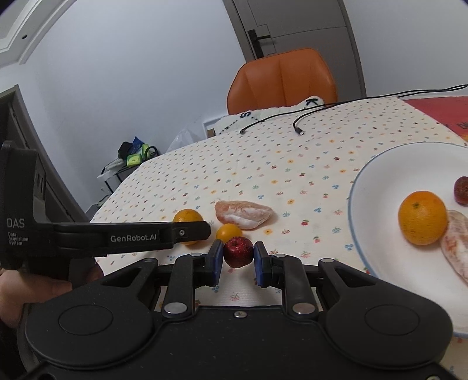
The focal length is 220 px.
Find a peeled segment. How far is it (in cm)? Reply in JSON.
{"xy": [247, 215], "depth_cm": 21.4}
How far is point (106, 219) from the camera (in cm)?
36.1
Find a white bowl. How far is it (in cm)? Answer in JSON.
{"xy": [400, 180], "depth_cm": 17.0}
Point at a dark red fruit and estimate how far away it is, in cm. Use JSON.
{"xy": [237, 252], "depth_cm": 12.8}
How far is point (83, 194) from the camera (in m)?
2.264
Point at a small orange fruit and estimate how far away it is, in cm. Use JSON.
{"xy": [423, 221], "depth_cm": 11.0}
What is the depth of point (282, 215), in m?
0.222
